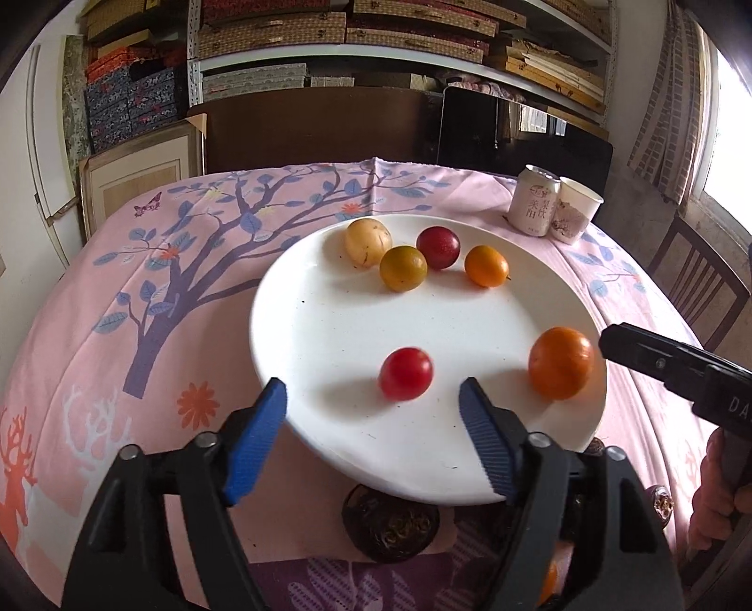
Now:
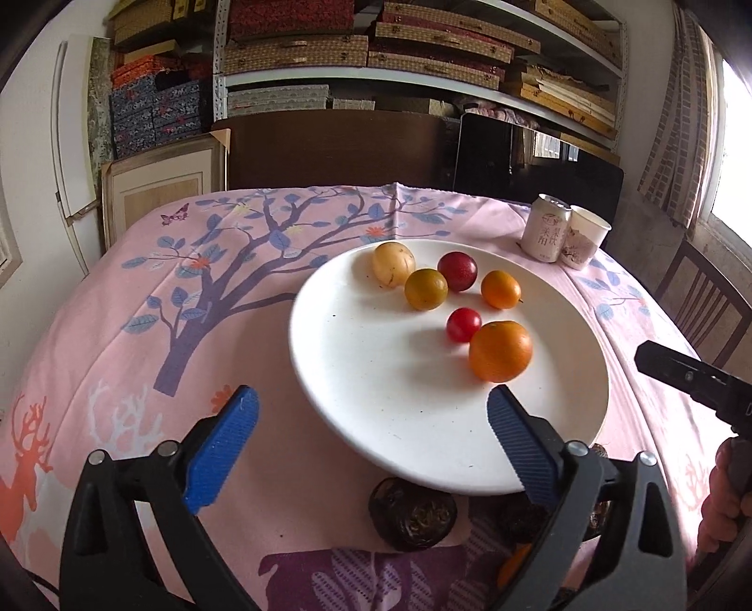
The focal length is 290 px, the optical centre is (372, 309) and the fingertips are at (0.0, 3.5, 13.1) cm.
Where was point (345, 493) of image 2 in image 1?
[318, 499]
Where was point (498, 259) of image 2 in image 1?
[483, 233]
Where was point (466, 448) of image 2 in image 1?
[449, 446]
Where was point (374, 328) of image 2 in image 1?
[347, 313]
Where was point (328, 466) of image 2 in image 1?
[298, 470]
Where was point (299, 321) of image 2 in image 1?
[261, 308]
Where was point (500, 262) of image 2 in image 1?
[485, 236]
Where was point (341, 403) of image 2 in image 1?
[310, 398]
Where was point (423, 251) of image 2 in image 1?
[401, 227]
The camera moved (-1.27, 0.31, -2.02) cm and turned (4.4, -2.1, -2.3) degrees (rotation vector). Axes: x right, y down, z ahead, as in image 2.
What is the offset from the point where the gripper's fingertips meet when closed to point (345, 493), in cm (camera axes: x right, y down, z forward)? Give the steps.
Match in image 1: (318, 499)
Lens distortion: too large to triangulate
Depth by eye: about 13.9 cm
Right of the camera: about -1.5 cm
Down from the camera: about 10.4 cm
Offset = (right, down, depth) - fingertips = (-1.5, 10.4, 13.9) - (0.0, 3.5, 13.1) = (-1.5, 6.9, 0.8) cm
Would the fingertips close on that exact spot? no
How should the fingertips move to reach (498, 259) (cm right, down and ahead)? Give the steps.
Match in image 1: (483, 233)
Lens distortion: small
Without the rotation = (483, 233) rotated by (-4.4, 2.1, 2.3) degrees = (496, 260)
Parallax in x = 496 - 498 = -2 px, too small to triangulate
Depth by eye: about 29.3 cm
Right of the camera: about 13.9 cm
Down from the camera: about -5.5 cm
Offset = (right, down, depth) - fingertips = (13.9, -5.5, 29.3) - (0.0, 3.5, 13.1) = (13.9, -9.0, 16.2) cm
Would the fingertips close on that exact spot? no
